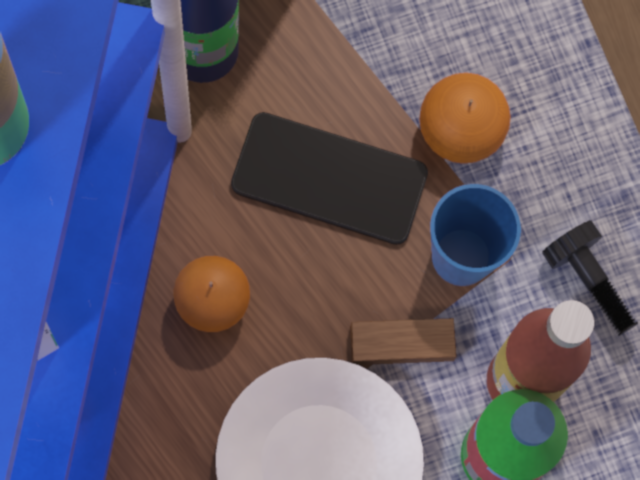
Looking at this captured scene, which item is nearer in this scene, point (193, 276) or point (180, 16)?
point (180, 16)

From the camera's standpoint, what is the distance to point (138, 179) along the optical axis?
4.958 ft

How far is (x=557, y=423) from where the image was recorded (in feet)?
4.449

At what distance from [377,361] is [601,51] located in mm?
332

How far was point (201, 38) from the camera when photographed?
145.1 centimetres

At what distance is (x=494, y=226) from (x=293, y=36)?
0.241 meters

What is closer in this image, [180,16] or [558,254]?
[180,16]

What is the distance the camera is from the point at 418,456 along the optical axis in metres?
1.464

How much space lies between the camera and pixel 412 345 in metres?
1.484

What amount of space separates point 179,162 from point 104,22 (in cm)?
52.8

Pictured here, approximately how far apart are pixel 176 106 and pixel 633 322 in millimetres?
402

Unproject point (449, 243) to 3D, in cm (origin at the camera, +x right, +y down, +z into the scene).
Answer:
(10.6, 0.3, 152.2)

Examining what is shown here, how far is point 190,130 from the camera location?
152.9 cm

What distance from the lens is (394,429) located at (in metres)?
1.474

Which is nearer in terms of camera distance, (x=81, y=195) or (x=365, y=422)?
(x=81, y=195)

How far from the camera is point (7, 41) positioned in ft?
3.295

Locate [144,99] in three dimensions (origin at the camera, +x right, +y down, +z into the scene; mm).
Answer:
(-119, -95, 1264)

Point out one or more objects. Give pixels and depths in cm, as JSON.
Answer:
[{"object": "cup", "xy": [473, 233], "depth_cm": 152.5}, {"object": "block", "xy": [403, 341], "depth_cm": 148.4}]
